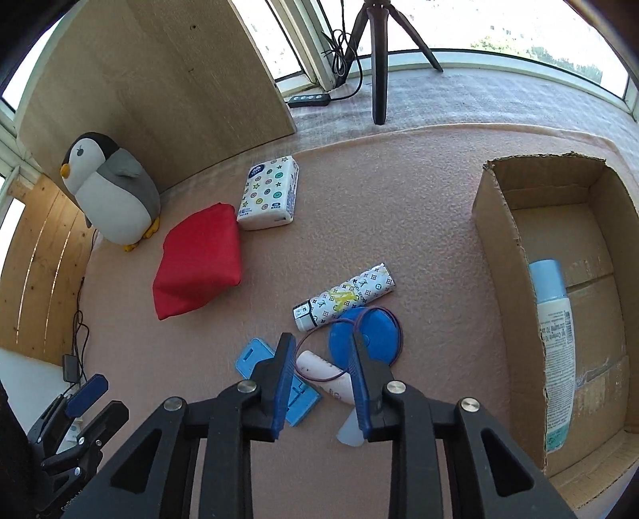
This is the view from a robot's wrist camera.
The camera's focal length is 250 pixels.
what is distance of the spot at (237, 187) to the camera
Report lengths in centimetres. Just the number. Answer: 28.5
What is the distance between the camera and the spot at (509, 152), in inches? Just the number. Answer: 7.2
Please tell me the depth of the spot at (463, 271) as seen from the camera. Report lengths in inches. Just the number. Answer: 6.7
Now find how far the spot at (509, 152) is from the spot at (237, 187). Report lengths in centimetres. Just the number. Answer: 32.4
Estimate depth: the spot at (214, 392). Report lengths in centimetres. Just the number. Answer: 20.6
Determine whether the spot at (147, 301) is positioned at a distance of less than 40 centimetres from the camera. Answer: Yes.
